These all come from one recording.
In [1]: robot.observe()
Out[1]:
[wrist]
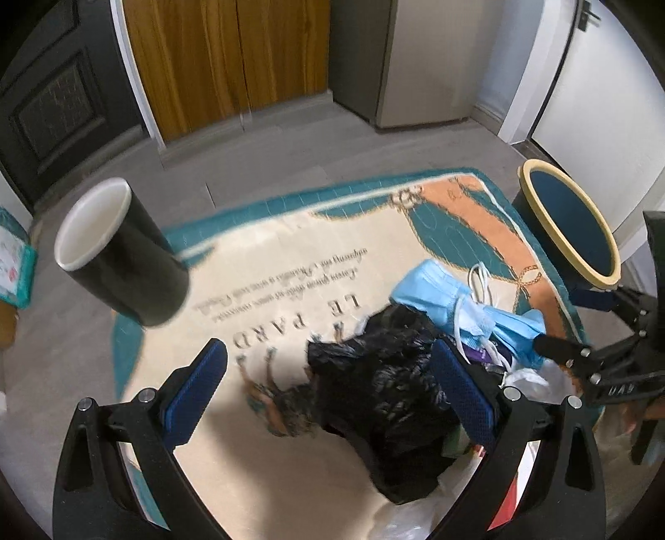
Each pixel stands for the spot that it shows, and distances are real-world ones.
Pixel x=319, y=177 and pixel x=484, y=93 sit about 944 millimetres from each other.
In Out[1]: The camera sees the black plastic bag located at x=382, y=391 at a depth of 126 millimetres.
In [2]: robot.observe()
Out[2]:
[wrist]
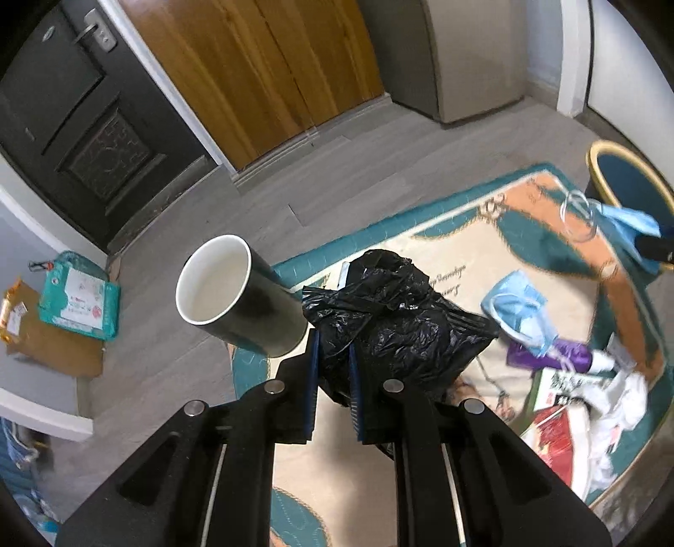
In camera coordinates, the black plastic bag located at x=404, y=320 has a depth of 133 millimetres.
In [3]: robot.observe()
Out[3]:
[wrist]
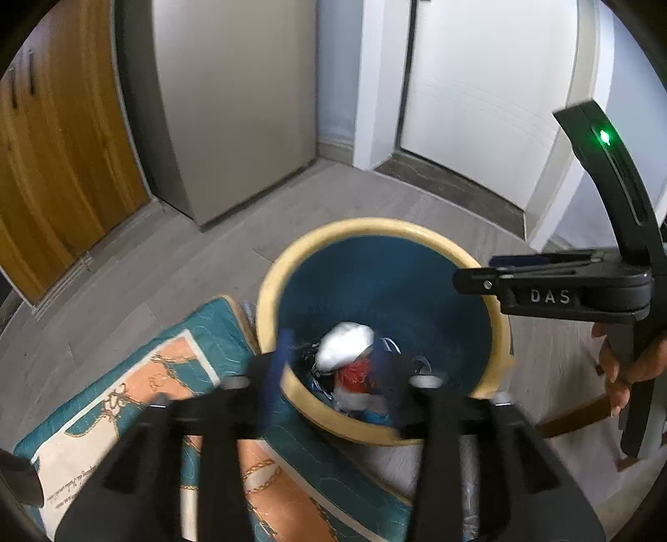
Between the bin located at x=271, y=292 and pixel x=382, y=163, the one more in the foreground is the bin located at x=271, y=292.
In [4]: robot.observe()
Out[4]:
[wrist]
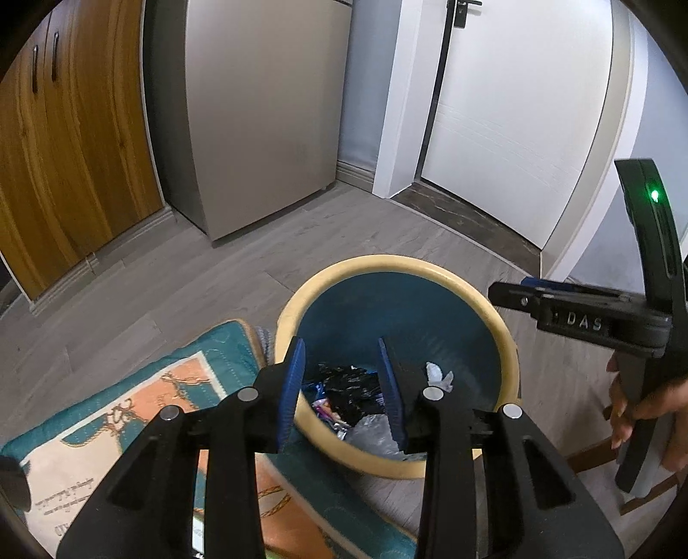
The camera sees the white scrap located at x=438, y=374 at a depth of 362 millimetres.
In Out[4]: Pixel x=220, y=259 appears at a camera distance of 683 millimetres.
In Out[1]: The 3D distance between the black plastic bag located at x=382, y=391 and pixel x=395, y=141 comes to 804 millimetres.
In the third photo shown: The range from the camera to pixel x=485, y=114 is 764 millimetres.
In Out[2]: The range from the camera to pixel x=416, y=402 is 68 millimetres.
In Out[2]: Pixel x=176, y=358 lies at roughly 592 millimetres from the camera.
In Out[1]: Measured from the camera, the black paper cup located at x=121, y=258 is 126 millimetres away.
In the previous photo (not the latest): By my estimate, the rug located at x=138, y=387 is 191 millimetres from the camera.
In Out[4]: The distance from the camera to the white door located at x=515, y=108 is 701 millimetres.
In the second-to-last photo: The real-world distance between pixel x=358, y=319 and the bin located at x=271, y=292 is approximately 210 millimetres.
